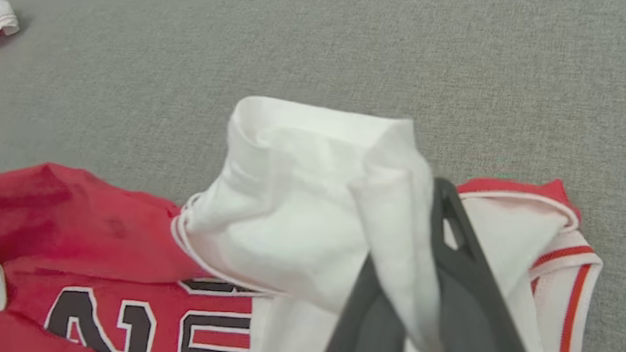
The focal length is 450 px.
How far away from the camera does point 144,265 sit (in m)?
0.258

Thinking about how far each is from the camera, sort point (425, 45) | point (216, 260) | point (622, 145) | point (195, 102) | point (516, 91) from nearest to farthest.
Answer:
point (216, 260) < point (622, 145) < point (516, 91) < point (425, 45) < point (195, 102)

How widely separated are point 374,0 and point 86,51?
27.3 cm

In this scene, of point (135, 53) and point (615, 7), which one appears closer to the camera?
point (615, 7)

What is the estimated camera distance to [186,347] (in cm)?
24.5

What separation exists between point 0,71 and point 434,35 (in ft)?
1.454

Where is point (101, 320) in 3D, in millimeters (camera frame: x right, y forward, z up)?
(-113, 277, -79)

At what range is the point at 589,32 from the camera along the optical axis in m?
0.227

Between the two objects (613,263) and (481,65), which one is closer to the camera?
(613,263)

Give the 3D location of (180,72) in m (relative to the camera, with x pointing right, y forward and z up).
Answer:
(-0.096, 0.361, 0.077)

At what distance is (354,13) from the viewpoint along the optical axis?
0.317 meters

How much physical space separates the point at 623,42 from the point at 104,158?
0.343 m

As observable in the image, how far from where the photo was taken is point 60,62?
45.3cm

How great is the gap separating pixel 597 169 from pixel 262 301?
0.552 ft

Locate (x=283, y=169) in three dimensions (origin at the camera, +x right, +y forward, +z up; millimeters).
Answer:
(-8, 134, 2)

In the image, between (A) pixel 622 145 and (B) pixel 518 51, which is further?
(B) pixel 518 51

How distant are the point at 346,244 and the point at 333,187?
16mm

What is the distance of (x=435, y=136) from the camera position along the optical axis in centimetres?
23.6

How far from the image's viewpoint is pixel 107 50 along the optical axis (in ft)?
1.401

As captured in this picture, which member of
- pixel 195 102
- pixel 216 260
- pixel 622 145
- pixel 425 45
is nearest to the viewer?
pixel 216 260

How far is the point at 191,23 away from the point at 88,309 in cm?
23.1

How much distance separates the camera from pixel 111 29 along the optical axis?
0.447m

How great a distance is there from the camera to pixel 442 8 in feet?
0.936
